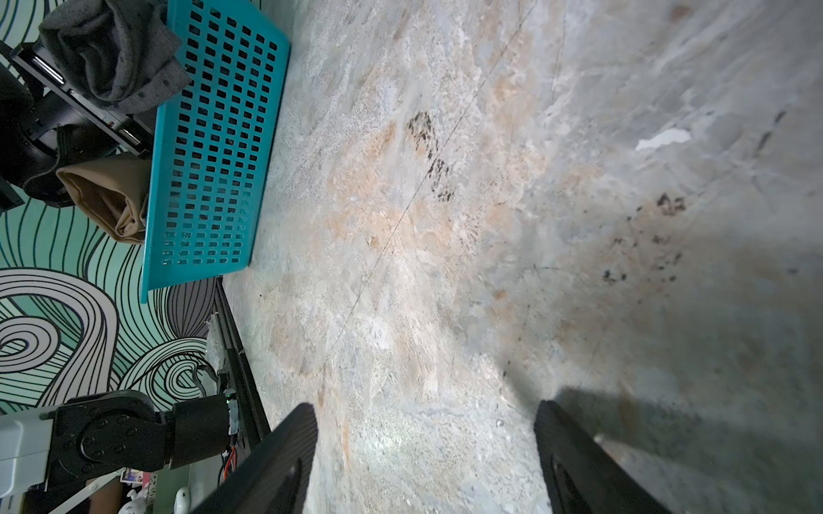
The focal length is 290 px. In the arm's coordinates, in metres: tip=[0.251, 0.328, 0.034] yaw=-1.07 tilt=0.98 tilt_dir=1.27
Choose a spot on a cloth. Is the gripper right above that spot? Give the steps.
Cloth: at (109, 41)
Going straight down, the gripper lands at: (472, 400)
Gap right in the image ≈ -0.251 m
Gap up in the image ≈ 0.234 m
Image right, in the arm's axes = (cos(yaw), sin(yaw)) = (cos(-1.07), sin(-1.07)) = (0.480, -0.877)
Image up, in the arm's axes = (-sin(yaw), cos(yaw)) = (0.877, 0.480)
Move = gap right · image right + gap up · image up = -0.251 · (0.480, -0.877) + 0.234 · (0.877, 0.480) = (0.085, 0.332) m
New position = tip + move = (0.251, 0.328) + (0.085, 0.332) = (0.336, 0.660) m
Distance to move = √(0.085² + 0.332²) = 0.343 m
Lined up (within 0.02 m)? 0.343 ≥ 0.02, so no
